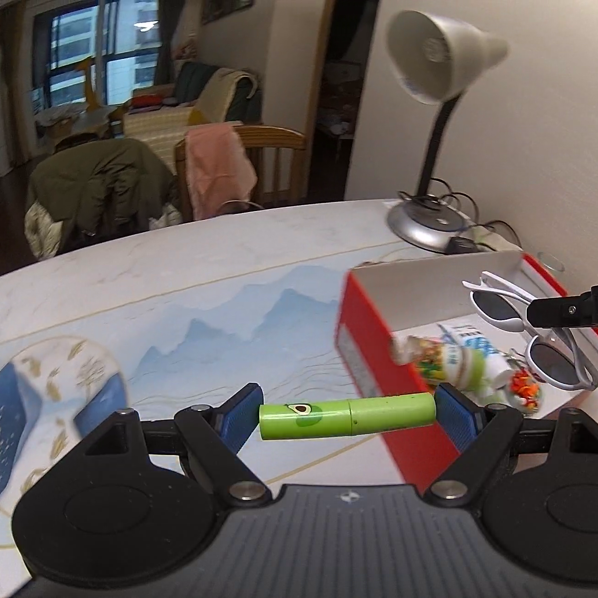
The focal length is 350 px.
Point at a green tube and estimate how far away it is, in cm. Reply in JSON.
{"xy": [356, 416], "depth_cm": 13.8}
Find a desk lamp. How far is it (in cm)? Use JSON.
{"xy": [438, 54], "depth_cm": 37.2}
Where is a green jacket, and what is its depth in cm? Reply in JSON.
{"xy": [105, 187], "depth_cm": 93.4}
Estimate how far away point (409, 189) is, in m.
1.014
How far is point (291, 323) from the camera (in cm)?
43.5
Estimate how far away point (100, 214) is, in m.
0.979
